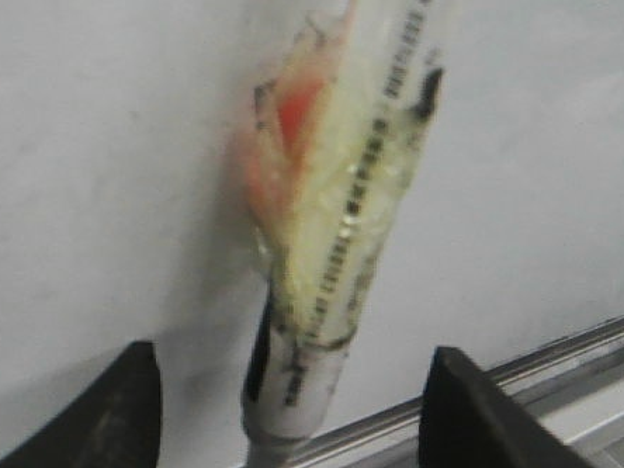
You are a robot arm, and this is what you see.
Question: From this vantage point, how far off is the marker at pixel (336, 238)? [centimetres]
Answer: 9.9 cm

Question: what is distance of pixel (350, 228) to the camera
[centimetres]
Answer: 9.8 cm

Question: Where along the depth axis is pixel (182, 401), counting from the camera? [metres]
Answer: 0.134 m

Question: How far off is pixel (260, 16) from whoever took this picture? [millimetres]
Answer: 98 mm

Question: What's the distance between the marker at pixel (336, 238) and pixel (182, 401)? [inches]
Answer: 2.2 in

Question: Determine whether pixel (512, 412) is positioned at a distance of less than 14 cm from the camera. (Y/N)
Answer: Y

